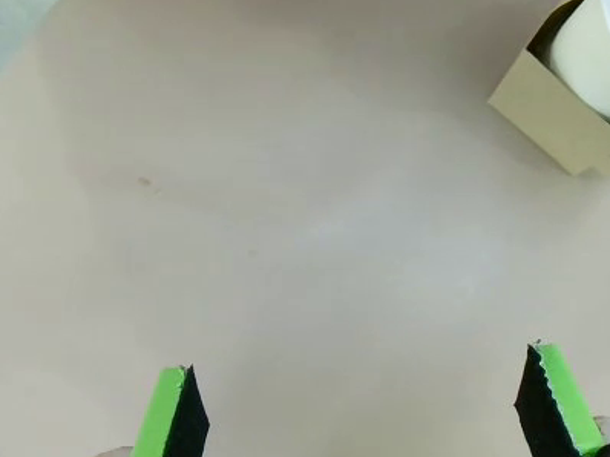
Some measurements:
Pixel <301, 393> is at a depth of 14.3 inches.
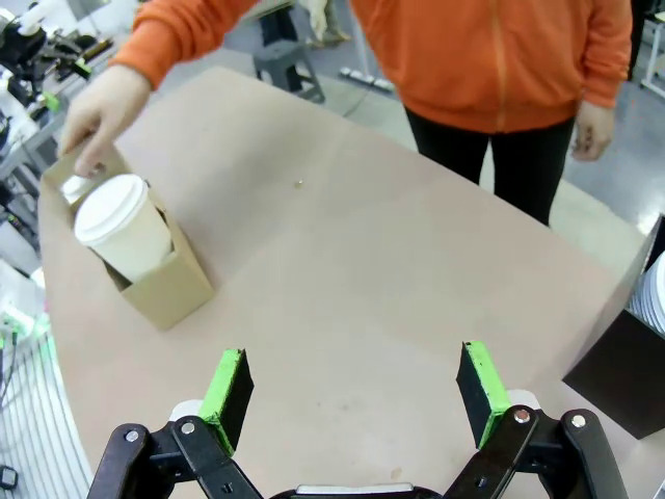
Pixel <487, 264> is at a depth of 15.5 inches.
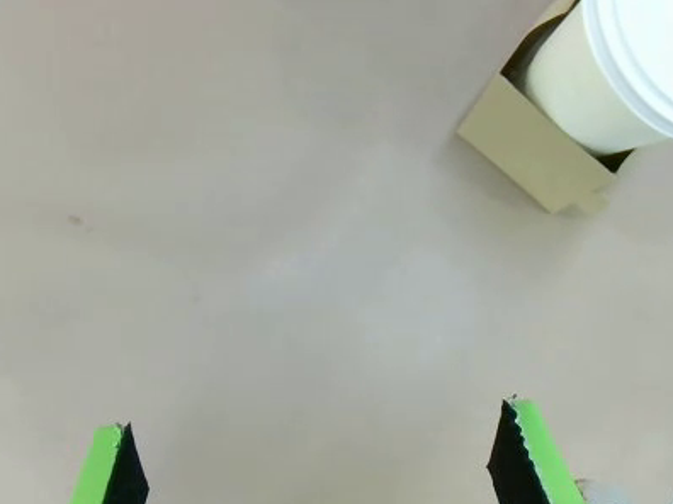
Pixel <493, 280> is at a depth of 14.9 inches.
